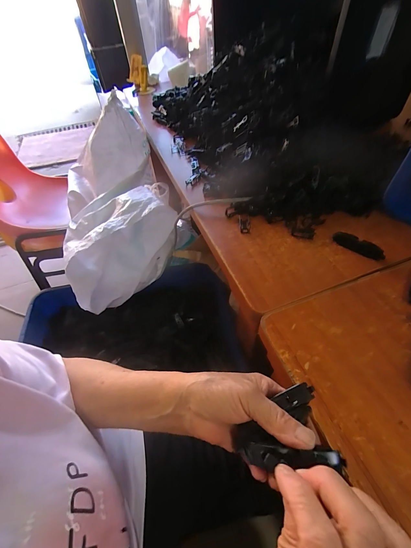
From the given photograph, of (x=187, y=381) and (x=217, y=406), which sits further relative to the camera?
(x=187, y=381)

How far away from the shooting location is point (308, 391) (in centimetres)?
24.0

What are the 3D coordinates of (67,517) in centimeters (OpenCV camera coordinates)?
(-10.2, 18.1, 18.4)

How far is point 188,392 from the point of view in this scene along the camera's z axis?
0.802ft

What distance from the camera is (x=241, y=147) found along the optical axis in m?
0.565

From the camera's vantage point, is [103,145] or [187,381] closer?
[187,381]

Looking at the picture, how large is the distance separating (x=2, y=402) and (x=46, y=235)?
74.7 cm

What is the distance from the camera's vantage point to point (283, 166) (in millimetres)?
496

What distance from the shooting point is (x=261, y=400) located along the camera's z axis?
22.2 cm

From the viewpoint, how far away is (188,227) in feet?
3.499

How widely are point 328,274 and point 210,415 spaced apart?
27.9cm

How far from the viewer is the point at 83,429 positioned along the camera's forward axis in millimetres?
261

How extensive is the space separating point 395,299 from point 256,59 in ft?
2.392

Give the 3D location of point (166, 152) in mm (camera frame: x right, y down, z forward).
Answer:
(-110, -348, 707)

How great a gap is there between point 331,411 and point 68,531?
25.6 cm

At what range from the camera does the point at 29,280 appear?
122.7 cm

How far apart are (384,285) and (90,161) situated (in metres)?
0.884

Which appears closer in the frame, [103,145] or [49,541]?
[49,541]

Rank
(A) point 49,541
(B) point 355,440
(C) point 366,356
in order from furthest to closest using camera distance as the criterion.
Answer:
(C) point 366,356 → (B) point 355,440 → (A) point 49,541

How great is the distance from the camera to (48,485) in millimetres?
182

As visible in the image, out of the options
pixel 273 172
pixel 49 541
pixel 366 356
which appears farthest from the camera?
pixel 273 172

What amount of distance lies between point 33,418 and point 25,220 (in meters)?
0.830

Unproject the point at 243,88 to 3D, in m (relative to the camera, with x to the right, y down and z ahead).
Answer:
(0.105, -0.510, 0.679)
